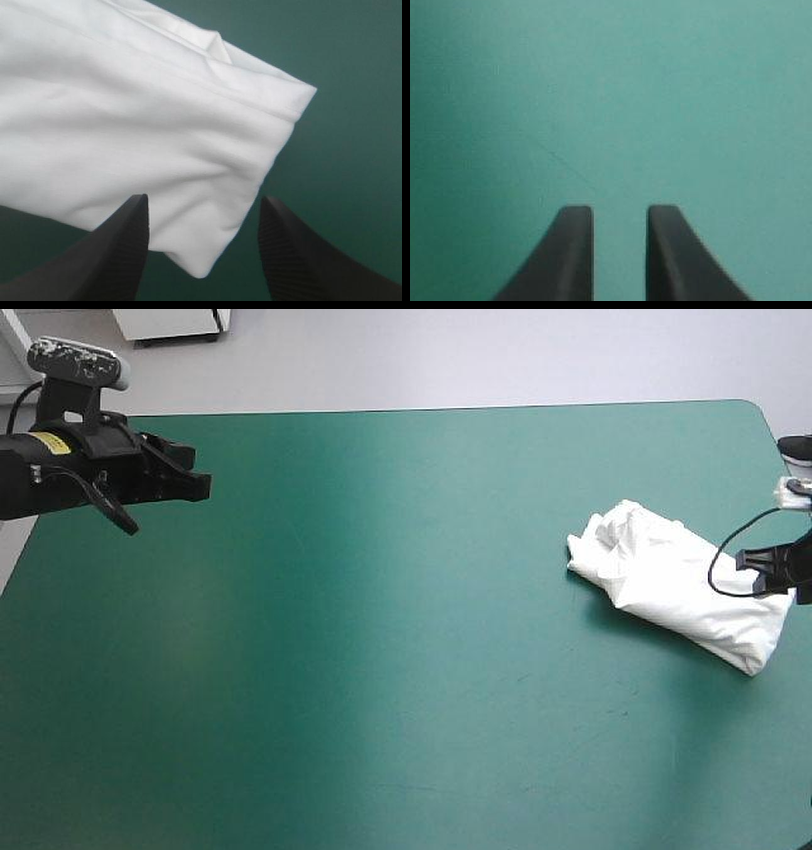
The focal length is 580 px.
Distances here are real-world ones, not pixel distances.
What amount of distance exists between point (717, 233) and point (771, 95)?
0.142m

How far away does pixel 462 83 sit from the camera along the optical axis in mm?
535

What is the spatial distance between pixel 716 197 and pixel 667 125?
0.253 feet

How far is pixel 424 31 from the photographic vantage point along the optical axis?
22.10 inches

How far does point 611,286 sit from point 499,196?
0.116 metres

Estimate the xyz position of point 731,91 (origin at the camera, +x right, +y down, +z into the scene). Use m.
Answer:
(0.109, -0.053, 0.529)

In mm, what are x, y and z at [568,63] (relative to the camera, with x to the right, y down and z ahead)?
(-40, -82, 543)

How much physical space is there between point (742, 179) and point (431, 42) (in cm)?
31.4

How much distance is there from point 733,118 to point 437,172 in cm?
25.7

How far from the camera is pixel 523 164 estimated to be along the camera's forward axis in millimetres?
500

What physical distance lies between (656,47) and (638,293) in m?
0.227

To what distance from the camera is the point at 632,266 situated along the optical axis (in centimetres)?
46.1

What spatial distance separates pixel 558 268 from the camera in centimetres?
9.2

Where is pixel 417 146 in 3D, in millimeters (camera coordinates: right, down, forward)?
(-165, -4, 508)

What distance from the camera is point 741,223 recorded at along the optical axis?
47.5 centimetres

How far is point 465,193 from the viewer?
0.489 metres

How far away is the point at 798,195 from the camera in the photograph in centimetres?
48.5

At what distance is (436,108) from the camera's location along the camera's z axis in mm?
524
